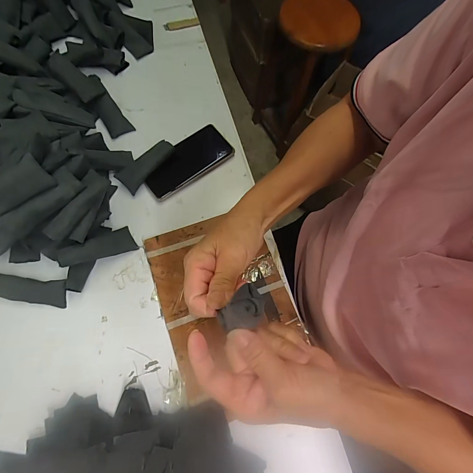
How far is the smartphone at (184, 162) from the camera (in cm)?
46.6
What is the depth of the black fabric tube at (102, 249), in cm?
39.7
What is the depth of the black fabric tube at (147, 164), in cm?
46.2
